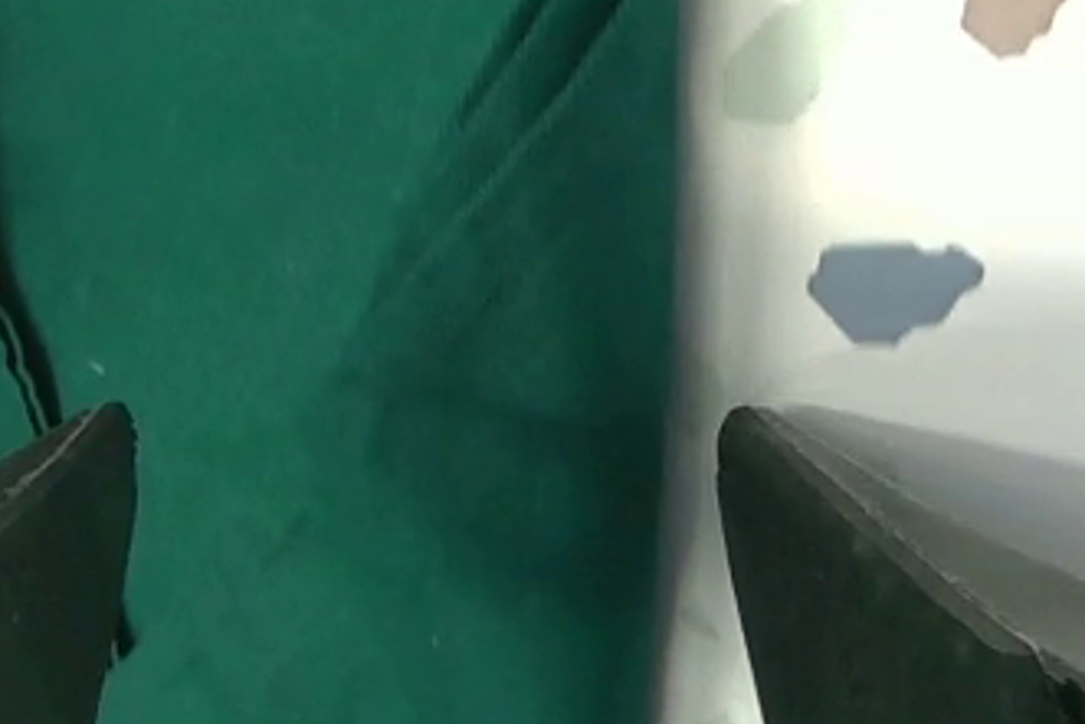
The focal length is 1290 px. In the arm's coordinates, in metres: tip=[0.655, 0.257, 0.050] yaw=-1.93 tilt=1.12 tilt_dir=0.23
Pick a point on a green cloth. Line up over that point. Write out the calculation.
Green cloth: pixel (257, 67)
Where the gripper would land: (517, 429)
Gap right in the picture ≈ -0.068 m
Gap up in the picture ≈ 0.053 m
Picture right, in the arm's axes = (cos(yaw), sin(yaw)) = (cos(-1.93), sin(-1.93)) = (-0.352, -0.936)
Picture up, in the arm's axes = (-sin(yaw), cos(yaw)) = (0.936, -0.352)
Move = gap right × picture right + gap up × picture up = -0.068 × (-0.352, -0.936) + 0.053 × (0.936, -0.352) = (0.074, 0.045) m
New position = tip + move = (0.655, 0.257) + (0.074, 0.045) = (0.729, 0.302) m
Distance to move = √(0.074² + 0.045²) = 0.087 m
Lined up before the move (within 0.02 m)? 0.087 ≥ 0.02, so no
